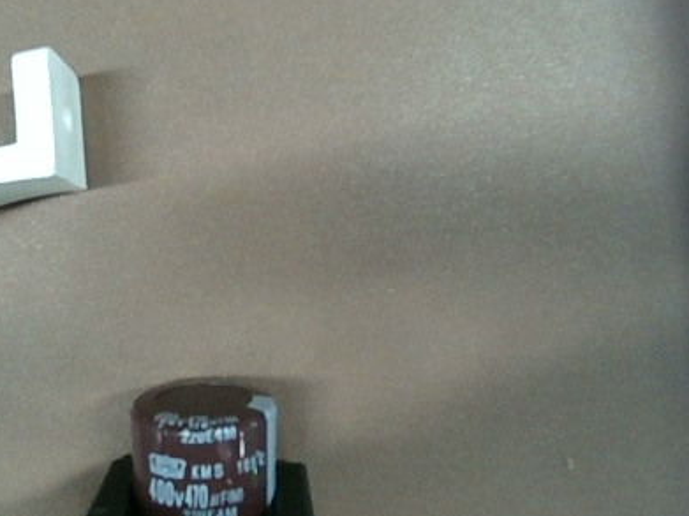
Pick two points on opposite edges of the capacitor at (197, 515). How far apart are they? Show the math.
Actual size: about 2.5 cm
Edge pixels: (140, 515), (265, 515)
Apparent size = 265 - 140 = 125 px
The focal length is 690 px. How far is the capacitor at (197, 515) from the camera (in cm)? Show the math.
Distance = focal length * actual size / apparent size = 690 * 2.5 / 125 = 13.8 cm
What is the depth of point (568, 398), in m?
0.162
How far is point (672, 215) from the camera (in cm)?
16.0
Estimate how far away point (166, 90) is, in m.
0.153
